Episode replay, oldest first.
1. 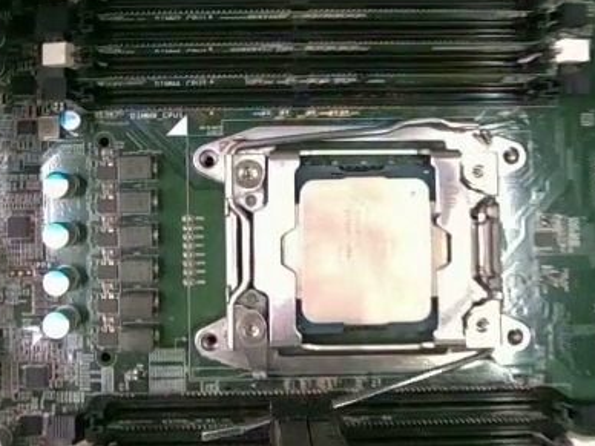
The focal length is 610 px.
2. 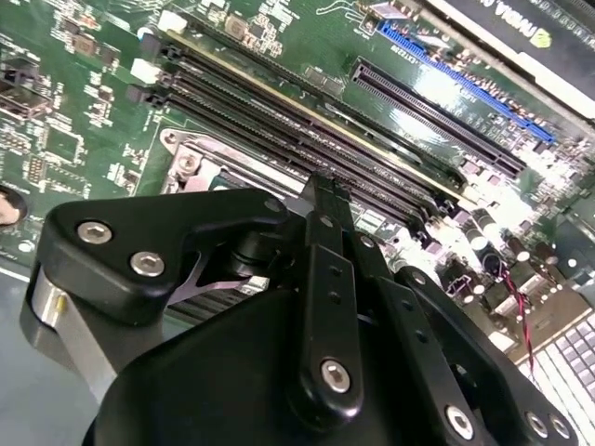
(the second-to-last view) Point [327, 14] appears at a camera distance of 0.185 m.
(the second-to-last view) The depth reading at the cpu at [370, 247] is 0.182 m.
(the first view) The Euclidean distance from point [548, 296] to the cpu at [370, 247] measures 0.060 m.
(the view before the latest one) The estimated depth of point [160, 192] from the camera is 0.185 m.
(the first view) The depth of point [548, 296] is 0.194 m.
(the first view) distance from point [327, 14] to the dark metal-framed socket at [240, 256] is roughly 0.079 m
